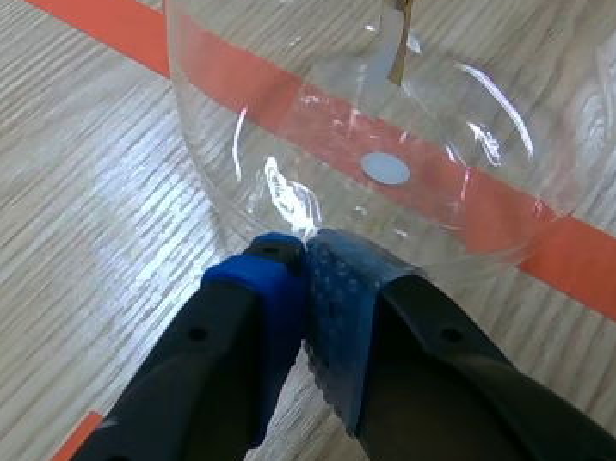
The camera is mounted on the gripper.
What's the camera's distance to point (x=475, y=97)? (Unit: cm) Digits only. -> 18.4
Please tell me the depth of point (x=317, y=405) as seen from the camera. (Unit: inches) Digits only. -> 5.6
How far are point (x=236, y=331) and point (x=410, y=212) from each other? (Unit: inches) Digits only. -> 3.3
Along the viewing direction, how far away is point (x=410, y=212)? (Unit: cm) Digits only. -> 16.6
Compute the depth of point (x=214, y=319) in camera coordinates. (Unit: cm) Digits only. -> 9.3
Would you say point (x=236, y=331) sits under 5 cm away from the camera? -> no
